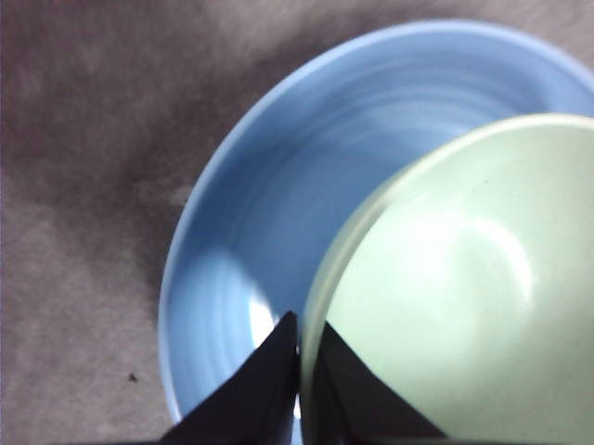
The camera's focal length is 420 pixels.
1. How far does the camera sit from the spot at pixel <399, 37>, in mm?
The camera is 138 millimetres from the spot at pixel <399, 37>.
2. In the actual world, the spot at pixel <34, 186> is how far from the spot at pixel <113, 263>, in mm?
36 millimetres or so.
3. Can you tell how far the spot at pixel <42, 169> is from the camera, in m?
Maybe 0.142 metres.
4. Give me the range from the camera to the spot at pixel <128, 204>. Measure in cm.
14.9 centimetres or so.
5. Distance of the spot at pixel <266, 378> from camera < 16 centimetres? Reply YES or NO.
YES
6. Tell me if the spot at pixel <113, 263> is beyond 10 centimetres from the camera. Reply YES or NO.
YES
